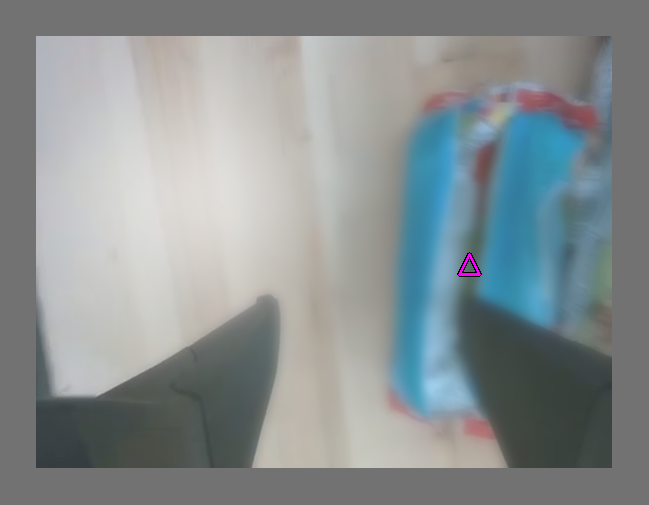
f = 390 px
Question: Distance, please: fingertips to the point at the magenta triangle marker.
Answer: 5.2 cm.

